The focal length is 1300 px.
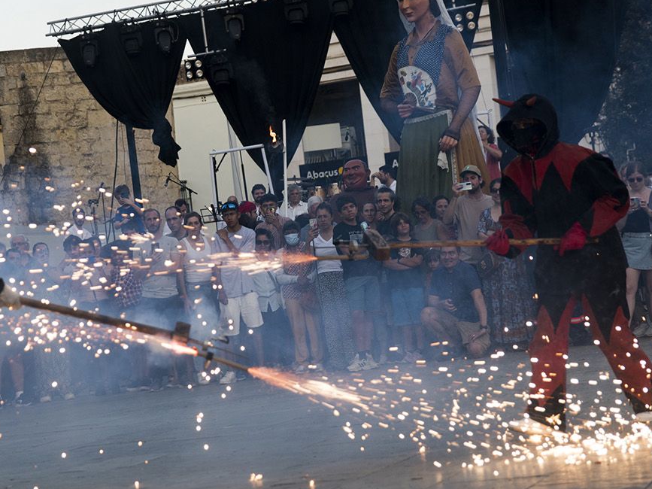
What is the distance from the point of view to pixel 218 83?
20367 millimetres

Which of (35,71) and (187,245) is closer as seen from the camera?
(187,245)

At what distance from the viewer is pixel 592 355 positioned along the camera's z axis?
1222 cm

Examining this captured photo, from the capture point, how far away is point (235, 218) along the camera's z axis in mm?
13455

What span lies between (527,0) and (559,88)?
132 cm

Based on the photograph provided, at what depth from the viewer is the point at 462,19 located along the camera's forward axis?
1896 centimetres

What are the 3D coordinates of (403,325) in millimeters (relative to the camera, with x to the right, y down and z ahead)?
(780, 817, 13138)

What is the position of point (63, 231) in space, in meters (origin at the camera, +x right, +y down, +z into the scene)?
(-3.94, -0.20, 19.34)

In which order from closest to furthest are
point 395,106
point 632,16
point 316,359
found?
point 316,359 → point 395,106 → point 632,16

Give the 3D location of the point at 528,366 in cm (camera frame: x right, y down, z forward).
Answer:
(178, 108, 1152)

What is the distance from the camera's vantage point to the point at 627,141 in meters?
30.0

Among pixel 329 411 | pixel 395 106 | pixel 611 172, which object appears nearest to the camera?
pixel 611 172

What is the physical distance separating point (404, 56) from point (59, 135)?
1760 centimetres

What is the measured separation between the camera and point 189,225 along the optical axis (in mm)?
13838

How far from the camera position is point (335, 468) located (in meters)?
6.84

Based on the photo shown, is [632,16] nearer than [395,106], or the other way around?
[395,106]

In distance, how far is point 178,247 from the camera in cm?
1361

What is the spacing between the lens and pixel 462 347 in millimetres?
13172

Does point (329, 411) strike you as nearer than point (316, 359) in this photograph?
Yes

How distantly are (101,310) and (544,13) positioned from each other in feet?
26.9

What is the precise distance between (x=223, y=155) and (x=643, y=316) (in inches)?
663

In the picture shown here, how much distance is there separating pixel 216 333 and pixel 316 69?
25.9ft

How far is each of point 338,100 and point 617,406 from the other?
96.5ft
